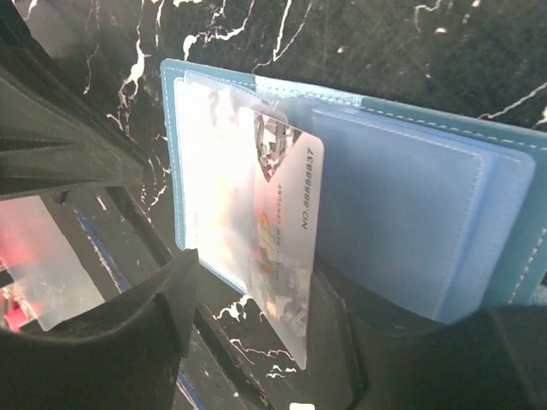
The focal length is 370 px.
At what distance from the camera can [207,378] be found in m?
0.27

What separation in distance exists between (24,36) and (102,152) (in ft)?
0.19

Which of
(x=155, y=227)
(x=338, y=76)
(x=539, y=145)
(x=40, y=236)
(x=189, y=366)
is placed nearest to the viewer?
(x=539, y=145)

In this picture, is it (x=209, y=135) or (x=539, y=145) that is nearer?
(x=539, y=145)

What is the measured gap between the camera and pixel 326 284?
0.11 meters

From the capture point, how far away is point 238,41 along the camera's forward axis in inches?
5.57

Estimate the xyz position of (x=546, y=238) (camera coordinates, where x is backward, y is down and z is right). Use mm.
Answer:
(-101, 9, 72)

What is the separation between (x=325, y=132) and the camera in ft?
0.41

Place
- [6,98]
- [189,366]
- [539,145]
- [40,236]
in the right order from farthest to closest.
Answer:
[40,236] → [189,366] → [6,98] → [539,145]

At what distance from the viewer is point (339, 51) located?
0.12 metres

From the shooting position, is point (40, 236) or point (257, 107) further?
point (40, 236)

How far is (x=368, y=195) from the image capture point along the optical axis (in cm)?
12.3

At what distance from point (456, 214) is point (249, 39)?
0.09 metres

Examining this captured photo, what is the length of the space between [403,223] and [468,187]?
2.2cm

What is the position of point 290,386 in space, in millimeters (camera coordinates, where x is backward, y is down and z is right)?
(-199, 98, 9)

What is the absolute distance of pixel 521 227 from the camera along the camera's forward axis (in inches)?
4.09

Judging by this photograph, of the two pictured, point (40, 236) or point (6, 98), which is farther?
point (40, 236)

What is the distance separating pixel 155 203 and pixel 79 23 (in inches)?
4.42

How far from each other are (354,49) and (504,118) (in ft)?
0.15

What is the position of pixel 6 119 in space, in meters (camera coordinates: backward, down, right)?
(-0.151, -0.037, -0.114)

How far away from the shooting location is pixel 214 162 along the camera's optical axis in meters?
0.16

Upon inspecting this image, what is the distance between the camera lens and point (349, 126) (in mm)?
119
